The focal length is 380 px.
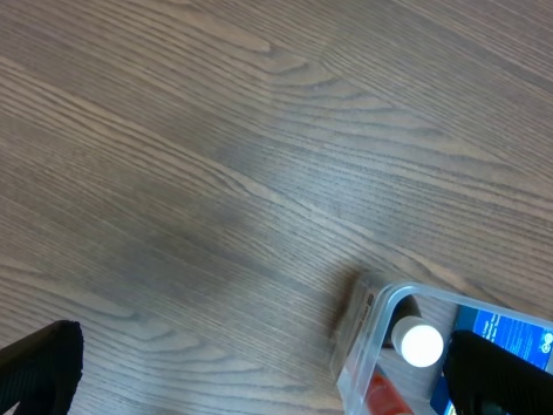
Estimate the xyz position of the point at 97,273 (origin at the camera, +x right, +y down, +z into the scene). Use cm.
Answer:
(-16.7, 6.2, 34.9)

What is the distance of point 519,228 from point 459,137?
0.363ft

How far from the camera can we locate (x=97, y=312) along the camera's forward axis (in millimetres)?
350

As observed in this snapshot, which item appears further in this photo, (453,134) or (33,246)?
(453,134)

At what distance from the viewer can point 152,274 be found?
0.354 meters

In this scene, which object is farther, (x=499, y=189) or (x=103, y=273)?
(x=499, y=189)

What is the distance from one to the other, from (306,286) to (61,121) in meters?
0.275

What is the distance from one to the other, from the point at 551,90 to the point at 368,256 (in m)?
0.247

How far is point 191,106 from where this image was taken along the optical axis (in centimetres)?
35.1

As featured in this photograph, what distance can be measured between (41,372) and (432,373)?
0.395 meters

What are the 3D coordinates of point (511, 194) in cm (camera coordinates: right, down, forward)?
(23.5, -1.3, 38.6)

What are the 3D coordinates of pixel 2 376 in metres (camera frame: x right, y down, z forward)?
(-0.049, 0.030, 0.066)

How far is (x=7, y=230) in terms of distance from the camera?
1.112 feet

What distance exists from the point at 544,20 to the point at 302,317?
0.376 metres

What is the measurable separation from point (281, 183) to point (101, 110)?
0.588 feet

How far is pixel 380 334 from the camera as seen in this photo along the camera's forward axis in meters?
0.269

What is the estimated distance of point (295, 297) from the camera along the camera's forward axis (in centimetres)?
36.8

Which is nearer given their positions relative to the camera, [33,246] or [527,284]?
[33,246]

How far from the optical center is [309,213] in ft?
1.201

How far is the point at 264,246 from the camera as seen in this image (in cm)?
36.3

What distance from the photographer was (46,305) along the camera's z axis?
1.133 feet
